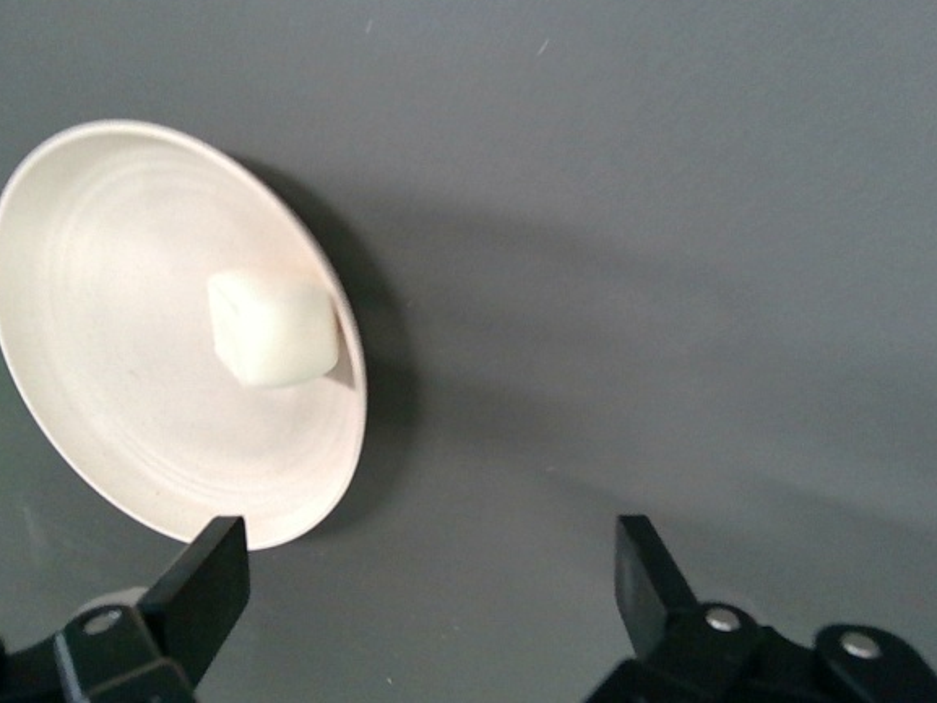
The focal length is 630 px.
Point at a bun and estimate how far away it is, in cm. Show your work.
Location: (273, 332)
Edge pixels: (211, 334), (337, 320)
Apparent size = sqrt((337 - 211)^2 + (334 - 320)^2) = 127 px
Actual size: about 5.1 cm
Depth = focal length * actual size / apparent size = 630 * 5.1 / 127 = 25.3 cm
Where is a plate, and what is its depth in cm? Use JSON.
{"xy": [91, 257], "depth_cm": 29.4}
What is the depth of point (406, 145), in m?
0.24
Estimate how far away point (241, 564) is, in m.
0.15
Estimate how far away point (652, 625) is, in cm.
11.8
